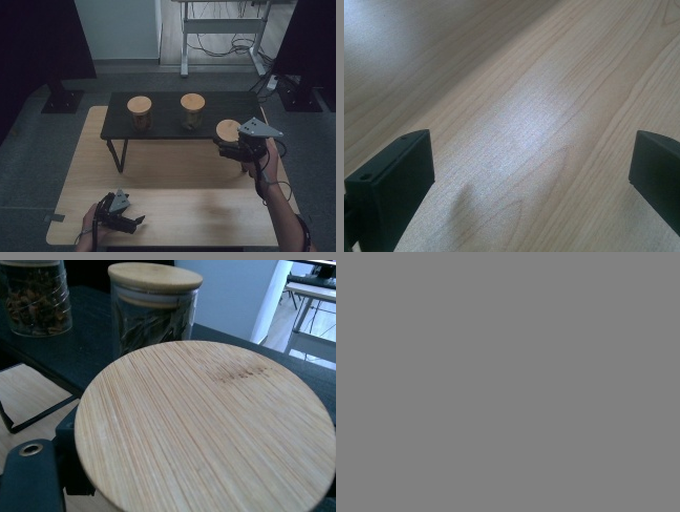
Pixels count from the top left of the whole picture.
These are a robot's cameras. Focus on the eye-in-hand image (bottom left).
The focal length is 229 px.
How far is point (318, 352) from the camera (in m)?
1.616
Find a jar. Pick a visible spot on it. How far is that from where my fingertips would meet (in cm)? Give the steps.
Where the fingertips would meet: pixel (190, 399), depth ≈ 11.2 cm
Jar: pixel (208, 429), depth ≈ 6.8 cm
Ahead = object depth - fingertip depth = 6.8 - 11.2 = -4.4 cm
Right of the fingertips ≈ 0.2 cm
Down from the fingertips ≈ 0.6 cm
Distance = sqrt(ahead^2 + right^2 + down^2) = sqrt((-4.4)^2 + 0.2^2 + 0.6^2) = 4.4 cm
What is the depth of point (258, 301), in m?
1.560
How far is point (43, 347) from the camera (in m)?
0.227
